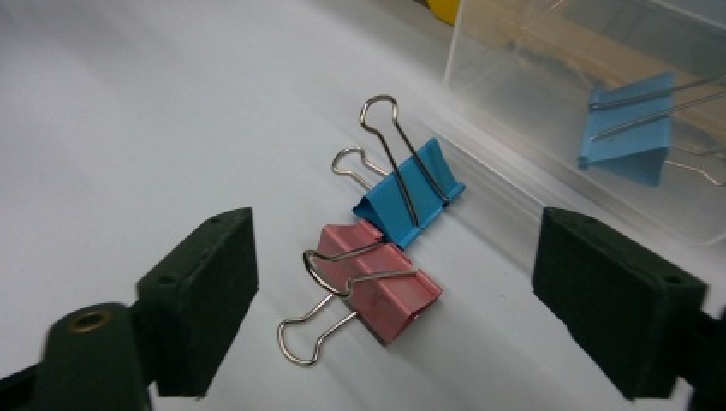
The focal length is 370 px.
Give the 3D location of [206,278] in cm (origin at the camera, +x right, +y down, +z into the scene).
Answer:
(-2.8, 1.3, 6.7)

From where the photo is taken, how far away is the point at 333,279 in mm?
135

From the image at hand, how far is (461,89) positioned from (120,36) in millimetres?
207

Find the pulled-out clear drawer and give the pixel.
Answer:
(598, 77)

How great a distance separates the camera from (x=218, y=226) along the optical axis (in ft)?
0.266

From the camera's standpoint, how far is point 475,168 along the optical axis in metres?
0.171

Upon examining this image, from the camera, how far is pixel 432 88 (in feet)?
0.659

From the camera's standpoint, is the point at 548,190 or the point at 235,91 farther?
the point at 235,91

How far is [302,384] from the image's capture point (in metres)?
0.121

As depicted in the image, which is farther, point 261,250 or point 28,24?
point 28,24

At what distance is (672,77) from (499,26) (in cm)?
10.0

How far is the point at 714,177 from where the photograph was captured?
0.552 feet

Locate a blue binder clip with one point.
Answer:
[410,197]

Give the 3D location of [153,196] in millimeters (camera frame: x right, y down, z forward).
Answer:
(-91, -4, 162)

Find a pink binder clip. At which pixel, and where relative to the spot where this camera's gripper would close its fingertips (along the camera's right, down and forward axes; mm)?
[377, 286], offset (-4, 20, 10)

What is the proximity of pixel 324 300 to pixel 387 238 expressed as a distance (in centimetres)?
3.3

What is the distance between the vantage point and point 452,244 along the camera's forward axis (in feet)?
0.491

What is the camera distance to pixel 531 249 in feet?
0.488

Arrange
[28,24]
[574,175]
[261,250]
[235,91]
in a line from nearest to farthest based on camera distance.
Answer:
[261,250], [574,175], [235,91], [28,24]

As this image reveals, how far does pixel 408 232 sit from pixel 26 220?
159mm
